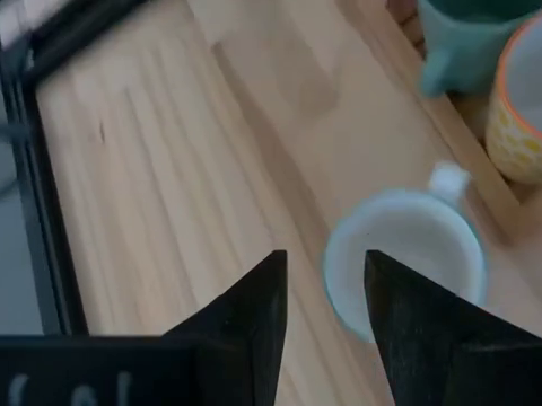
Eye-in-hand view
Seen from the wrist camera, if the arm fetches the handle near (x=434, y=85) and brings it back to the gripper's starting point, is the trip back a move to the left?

yes

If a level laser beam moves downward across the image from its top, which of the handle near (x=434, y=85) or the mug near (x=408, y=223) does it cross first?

the handle

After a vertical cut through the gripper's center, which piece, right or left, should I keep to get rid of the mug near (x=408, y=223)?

left

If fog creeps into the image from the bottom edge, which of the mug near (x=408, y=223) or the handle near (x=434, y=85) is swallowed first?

the mug

